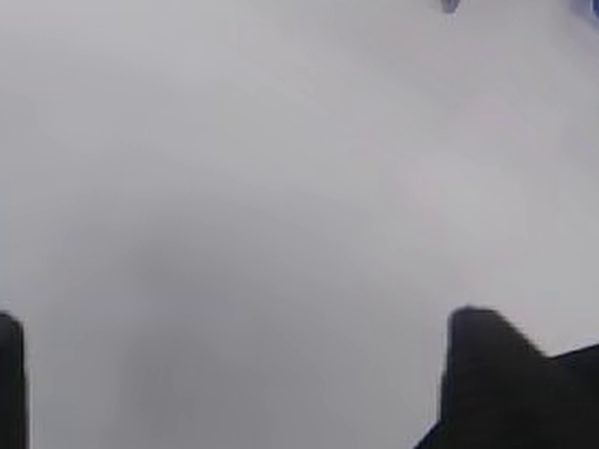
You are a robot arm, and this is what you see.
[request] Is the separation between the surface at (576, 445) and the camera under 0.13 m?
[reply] Yes
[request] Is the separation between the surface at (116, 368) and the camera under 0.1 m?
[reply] No
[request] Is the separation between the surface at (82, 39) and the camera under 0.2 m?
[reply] No
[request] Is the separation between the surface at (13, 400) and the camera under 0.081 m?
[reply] No
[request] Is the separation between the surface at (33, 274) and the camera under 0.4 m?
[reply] Yes
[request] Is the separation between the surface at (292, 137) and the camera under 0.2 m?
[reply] No
